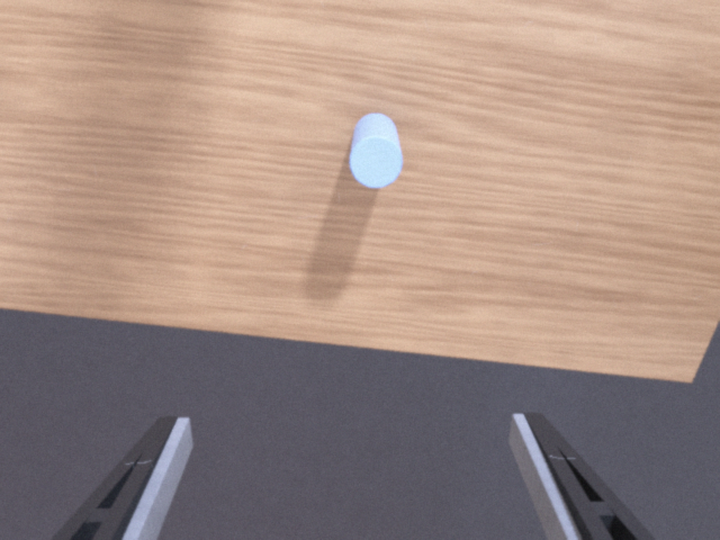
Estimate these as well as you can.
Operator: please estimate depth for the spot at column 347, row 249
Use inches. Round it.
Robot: 18
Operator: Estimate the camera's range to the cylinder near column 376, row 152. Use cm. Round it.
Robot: 34
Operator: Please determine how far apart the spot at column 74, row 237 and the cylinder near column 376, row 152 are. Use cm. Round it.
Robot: 27
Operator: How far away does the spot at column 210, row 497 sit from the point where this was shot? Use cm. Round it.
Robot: 157
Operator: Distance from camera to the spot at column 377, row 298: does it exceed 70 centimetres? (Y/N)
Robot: N.
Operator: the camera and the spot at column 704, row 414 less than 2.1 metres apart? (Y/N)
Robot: Y.
